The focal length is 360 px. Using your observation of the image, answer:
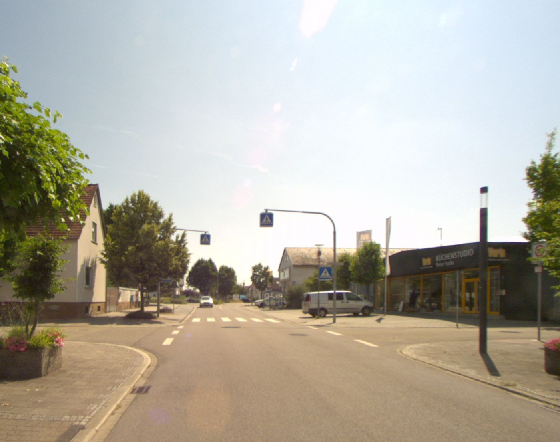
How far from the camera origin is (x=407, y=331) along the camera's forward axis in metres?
18.6

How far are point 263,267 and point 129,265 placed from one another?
48.3 meters

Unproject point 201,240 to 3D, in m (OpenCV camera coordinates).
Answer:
(-6.01, 1.34, 27.04)

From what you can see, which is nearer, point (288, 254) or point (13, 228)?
point (13, 228)

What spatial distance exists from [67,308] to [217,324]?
9025 millimetres

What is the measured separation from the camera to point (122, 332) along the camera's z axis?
46.3ft

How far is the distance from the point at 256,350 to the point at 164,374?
416 centimetres

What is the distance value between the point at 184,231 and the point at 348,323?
1282 cm

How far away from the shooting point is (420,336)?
51.9 ft

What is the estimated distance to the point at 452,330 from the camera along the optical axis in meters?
19.0

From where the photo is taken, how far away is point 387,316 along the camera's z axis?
28907mm

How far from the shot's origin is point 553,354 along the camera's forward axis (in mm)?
8048

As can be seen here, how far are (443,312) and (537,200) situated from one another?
1575 centimetres

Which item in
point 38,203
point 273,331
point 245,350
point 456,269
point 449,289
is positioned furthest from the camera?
point 449,289

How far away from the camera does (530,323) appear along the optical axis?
22.7 metres

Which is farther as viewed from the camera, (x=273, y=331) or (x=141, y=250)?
(x=141, y=250)

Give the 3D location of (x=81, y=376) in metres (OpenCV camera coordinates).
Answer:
(-3.95, 3.03, 6.23)

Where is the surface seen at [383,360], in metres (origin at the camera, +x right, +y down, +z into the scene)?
(2.72, 3.77, 10.04)

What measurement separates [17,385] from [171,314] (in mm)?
24096

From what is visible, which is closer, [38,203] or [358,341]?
[38,203]

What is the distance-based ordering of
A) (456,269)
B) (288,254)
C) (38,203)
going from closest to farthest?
(38,203), (456,269), (288,254)

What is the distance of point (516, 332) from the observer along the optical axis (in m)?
17.9

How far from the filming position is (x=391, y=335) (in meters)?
16.1
